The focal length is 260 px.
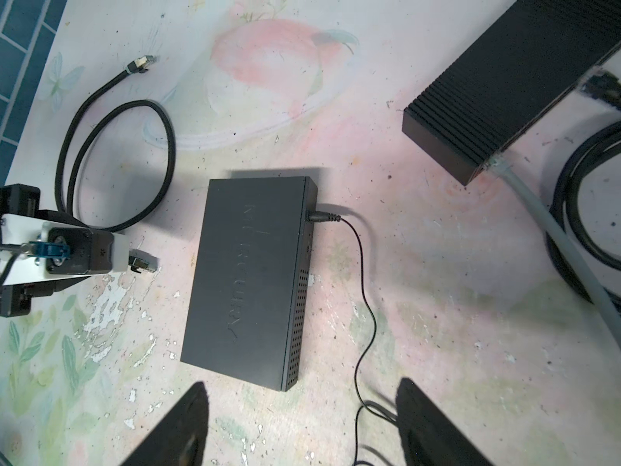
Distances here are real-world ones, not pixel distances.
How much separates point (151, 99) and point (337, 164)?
276mm

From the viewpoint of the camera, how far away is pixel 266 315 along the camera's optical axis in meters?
0.207

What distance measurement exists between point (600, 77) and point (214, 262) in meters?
0.302

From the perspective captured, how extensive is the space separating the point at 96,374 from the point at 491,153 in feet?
1.407

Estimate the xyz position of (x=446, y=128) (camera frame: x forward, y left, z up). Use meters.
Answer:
(0.192, -0.095, 0.068)

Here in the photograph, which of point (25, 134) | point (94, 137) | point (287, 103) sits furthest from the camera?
point (25, 134)

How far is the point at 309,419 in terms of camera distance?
0.675ft

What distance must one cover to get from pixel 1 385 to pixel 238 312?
406mm

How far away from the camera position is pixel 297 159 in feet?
0.839

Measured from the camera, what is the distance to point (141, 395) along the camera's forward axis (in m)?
0.259

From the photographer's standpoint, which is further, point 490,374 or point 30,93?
point 30,93

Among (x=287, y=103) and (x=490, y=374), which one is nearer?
(x=490, y=374)

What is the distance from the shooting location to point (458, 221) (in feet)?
0.664

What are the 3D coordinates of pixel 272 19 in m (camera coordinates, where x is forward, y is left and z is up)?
(0.301, 0.043, 0.223)

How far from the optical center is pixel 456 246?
0.199m

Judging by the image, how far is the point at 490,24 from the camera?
0.225m

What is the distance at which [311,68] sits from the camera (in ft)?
0.889
